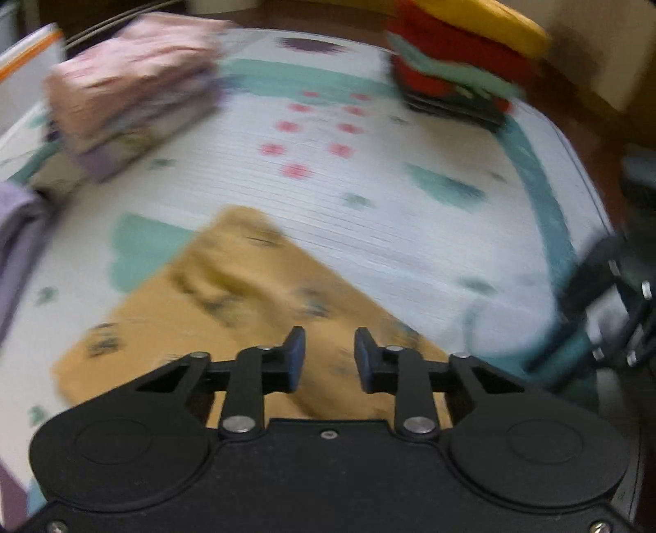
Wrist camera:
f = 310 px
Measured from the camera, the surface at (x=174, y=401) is 63 mm away.
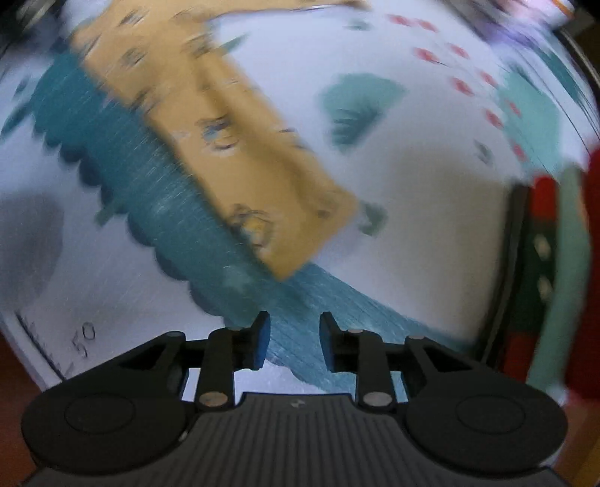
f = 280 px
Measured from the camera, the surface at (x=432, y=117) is 214 mm away.
